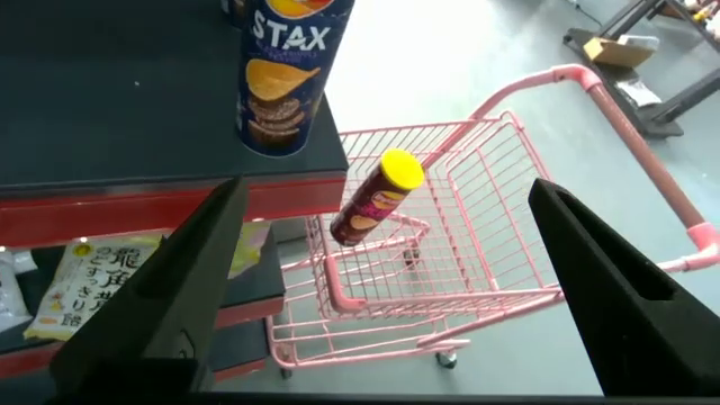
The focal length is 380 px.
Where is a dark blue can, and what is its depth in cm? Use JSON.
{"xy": [294, 28], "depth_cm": 21.8}
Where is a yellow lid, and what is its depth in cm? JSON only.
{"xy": [401, 167], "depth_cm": 52.9}
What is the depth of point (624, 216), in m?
1.964
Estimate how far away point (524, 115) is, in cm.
210.8
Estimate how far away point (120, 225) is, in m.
0.284
